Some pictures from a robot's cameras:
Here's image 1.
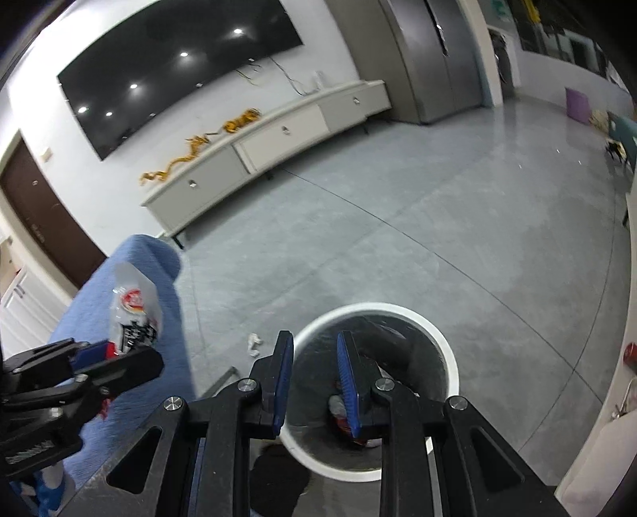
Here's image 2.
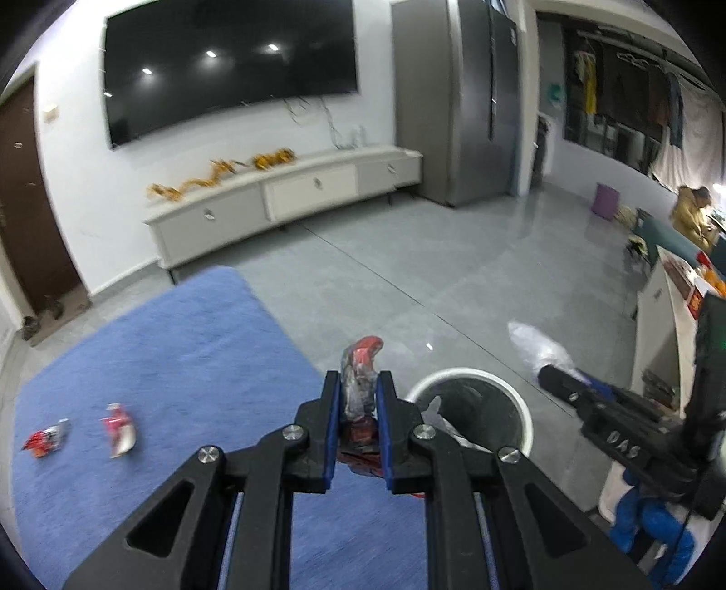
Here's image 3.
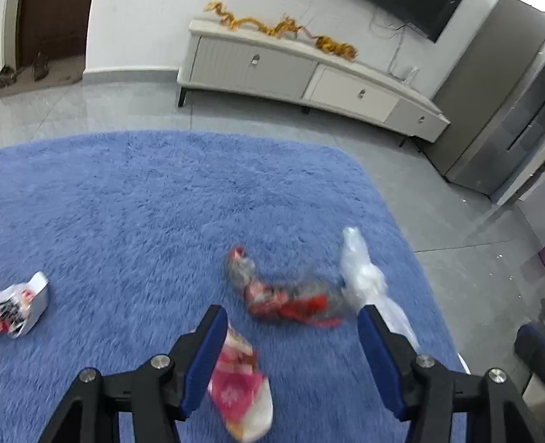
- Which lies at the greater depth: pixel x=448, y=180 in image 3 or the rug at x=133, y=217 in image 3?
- pixel x=448, y=180 in image 3
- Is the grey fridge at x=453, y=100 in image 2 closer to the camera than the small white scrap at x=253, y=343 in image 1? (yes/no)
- no
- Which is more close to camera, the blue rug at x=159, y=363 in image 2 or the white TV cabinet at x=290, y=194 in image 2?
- the blue rug
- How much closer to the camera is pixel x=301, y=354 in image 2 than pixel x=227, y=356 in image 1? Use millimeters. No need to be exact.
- 424 mm
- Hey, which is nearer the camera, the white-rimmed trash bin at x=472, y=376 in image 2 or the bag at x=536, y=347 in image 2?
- the bag
